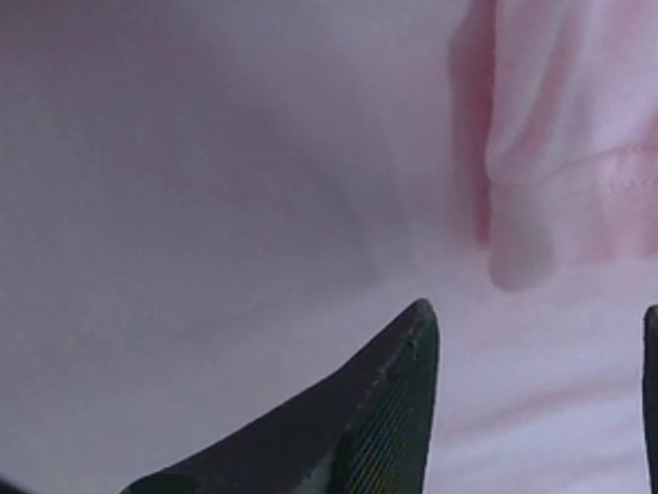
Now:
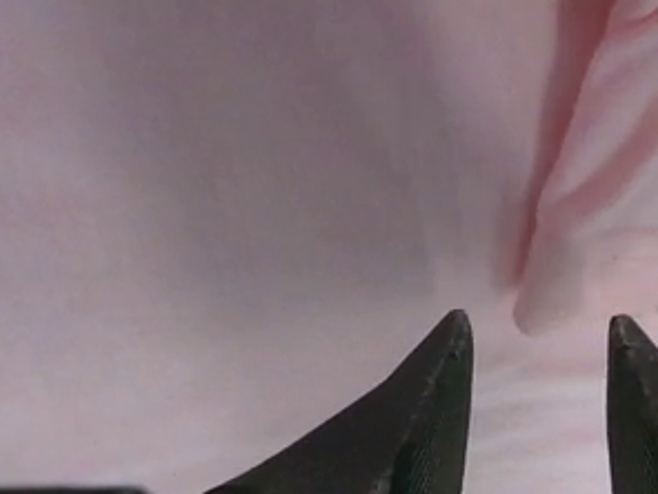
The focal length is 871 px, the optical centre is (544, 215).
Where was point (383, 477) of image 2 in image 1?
on the gripper
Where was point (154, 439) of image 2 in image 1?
out of view
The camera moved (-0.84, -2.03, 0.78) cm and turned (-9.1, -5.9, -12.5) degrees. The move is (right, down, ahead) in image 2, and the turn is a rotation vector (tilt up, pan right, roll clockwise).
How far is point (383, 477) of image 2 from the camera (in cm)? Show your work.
In image 1: it moves with the camera, so can't triangulate
Depth ~ 7.9 cm
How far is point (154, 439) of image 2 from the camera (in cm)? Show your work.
In image 1: out of view, so can't triangulate
Depth ~ 15.7 cm
